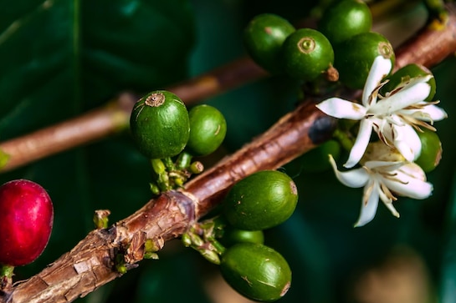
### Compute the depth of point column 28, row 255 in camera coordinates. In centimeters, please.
I'd say 16.0 cm.

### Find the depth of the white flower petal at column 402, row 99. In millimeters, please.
About 178 mm from the camera.

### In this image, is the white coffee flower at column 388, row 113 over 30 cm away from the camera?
no

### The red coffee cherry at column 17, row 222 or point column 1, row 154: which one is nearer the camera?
I'd say the red coffee cherry at column 17, row 222.

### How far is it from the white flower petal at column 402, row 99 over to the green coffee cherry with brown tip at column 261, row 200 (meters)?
About 0.034 m apart.

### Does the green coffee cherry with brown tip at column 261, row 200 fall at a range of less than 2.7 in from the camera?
no

